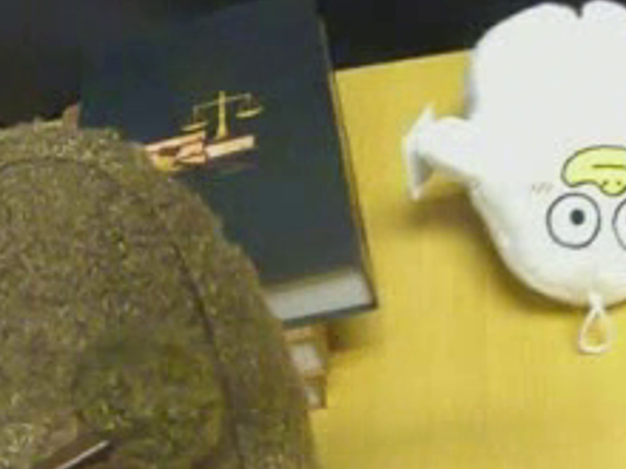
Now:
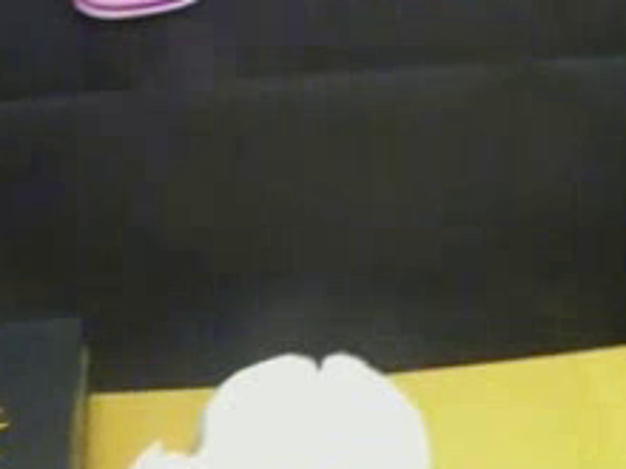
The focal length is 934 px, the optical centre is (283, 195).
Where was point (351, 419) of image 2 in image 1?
[625, 69]
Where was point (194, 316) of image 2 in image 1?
out of view
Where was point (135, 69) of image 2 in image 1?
out of view
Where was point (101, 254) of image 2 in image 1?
out of view
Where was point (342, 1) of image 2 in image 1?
out of view
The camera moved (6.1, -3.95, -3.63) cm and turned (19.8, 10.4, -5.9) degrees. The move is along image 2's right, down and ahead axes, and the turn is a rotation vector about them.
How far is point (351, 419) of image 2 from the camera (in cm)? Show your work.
In image 1: (625, 69)
Lens distortion: too large to triangulate
Estimated depth: about 55.0 cm
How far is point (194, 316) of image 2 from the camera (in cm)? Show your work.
In image 1: out of view, so can't triangulate
Estimated depth: about 85.2 cm
